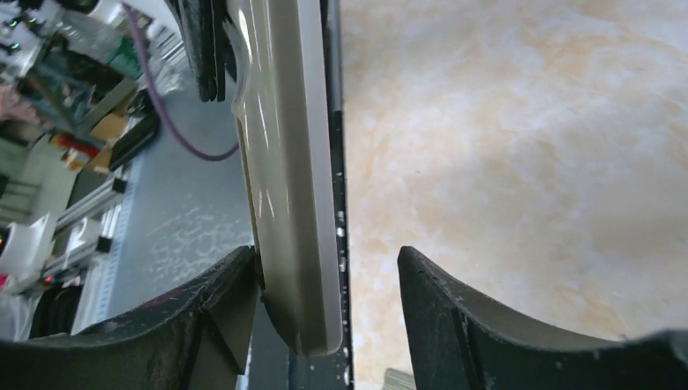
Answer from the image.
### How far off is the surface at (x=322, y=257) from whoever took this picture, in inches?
4.1 in

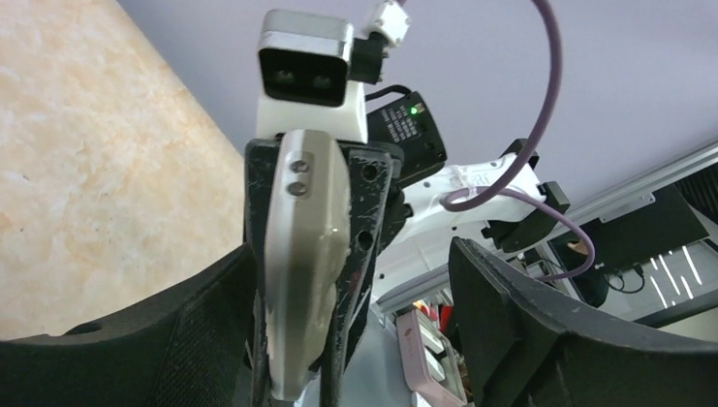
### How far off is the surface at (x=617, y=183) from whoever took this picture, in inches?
31.6 in

